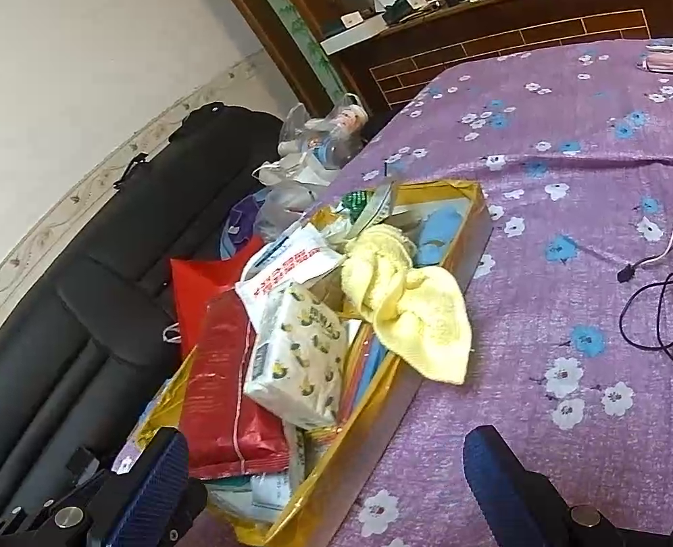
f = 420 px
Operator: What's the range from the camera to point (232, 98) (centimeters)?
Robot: 161.1 cm
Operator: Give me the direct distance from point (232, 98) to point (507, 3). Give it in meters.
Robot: 1.135 m
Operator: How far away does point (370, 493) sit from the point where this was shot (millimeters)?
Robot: 193 mm
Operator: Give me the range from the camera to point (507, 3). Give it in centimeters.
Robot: 92.1 cm
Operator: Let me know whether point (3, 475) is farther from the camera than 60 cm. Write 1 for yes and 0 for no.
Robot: 1
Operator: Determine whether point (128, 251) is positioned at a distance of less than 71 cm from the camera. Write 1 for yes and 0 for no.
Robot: 0
